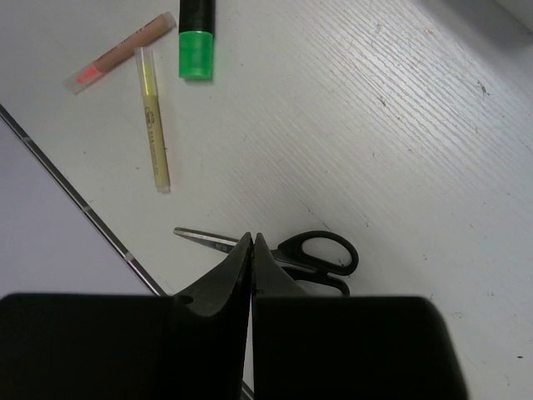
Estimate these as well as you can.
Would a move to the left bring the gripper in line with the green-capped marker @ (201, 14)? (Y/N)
Y.
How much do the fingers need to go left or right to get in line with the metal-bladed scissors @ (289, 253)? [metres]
Right 0.024 m.
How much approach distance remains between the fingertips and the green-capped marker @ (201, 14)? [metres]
0.178 m.
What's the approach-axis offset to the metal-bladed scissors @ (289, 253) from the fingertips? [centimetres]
5.2 cm.
